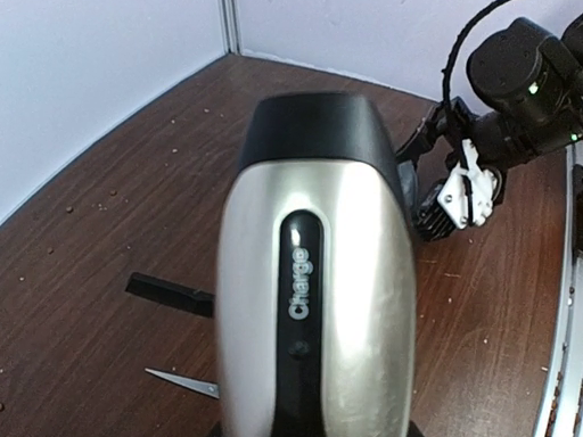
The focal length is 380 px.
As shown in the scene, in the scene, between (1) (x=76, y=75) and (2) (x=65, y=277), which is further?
(1) (x=76, y=75)

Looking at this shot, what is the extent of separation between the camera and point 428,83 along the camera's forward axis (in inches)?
26.28

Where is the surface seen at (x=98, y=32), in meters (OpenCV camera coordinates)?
(-0.324, -0.314, 0.538)

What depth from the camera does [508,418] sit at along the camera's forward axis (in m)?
0.265

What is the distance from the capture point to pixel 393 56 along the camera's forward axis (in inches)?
26.36

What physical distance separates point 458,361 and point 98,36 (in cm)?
68.6

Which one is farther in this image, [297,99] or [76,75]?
[76,75]

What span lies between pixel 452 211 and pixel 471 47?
444mm

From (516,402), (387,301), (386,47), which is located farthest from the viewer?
(386,47)

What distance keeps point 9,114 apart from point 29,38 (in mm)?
116

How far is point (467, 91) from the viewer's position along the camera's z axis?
2.047ft

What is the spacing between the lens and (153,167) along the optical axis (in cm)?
52.2

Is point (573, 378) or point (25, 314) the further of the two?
point (25, 314)

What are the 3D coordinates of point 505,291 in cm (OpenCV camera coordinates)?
(22.4, 7.5, 35.4)

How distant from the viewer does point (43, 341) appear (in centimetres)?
33.8

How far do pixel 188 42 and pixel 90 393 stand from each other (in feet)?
2.212

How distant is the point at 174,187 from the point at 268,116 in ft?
1.472

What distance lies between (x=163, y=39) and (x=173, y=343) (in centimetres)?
58.4

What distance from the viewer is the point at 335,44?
2.363ft

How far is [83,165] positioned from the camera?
0.542 meters

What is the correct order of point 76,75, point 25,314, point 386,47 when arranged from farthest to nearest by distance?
1. point 386,47
2. point 76,75
3. point 25,314

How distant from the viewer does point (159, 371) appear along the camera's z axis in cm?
31.7

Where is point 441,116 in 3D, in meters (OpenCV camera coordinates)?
(0.143, -0.100, 0.343)
